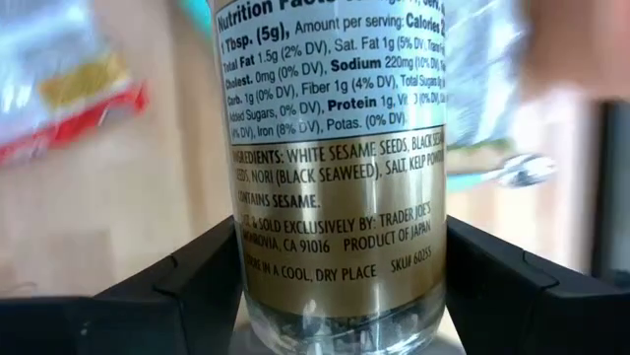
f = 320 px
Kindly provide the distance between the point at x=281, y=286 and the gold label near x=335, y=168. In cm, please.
3 centimetres
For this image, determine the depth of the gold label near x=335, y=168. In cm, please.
7 centimetres
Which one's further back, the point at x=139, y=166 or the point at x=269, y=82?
the point at x=139, y=166
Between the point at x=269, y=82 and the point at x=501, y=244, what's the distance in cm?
7 centimetres
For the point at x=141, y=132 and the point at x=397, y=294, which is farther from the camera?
the point at x=141, y=132
